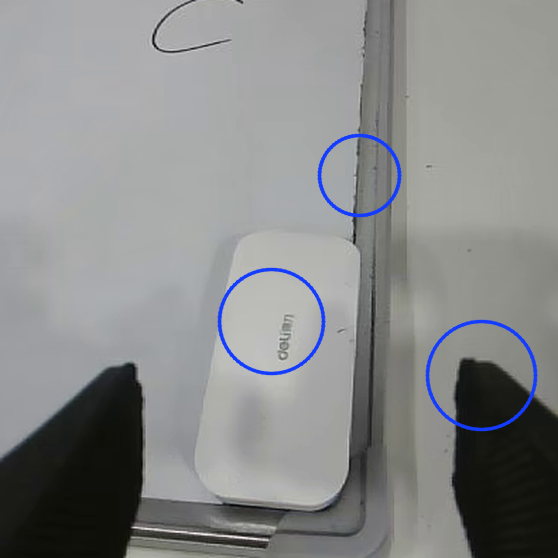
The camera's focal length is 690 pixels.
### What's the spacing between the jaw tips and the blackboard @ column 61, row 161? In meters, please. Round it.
0.33

